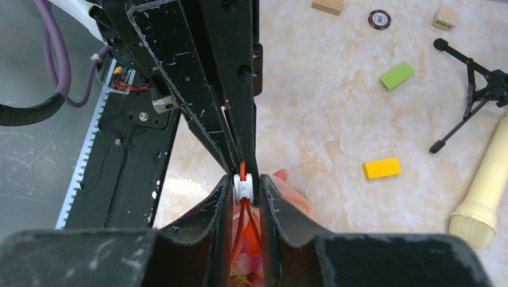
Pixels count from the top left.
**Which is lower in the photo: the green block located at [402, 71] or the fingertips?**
The fingertips

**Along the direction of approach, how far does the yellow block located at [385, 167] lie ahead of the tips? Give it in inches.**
5.5 in

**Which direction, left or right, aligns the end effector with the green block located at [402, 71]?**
Right

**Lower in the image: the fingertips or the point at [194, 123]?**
The fingertips

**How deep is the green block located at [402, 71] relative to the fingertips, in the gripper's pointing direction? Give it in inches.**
10.9 in

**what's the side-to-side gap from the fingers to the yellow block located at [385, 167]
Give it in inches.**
Right by 7.8 in

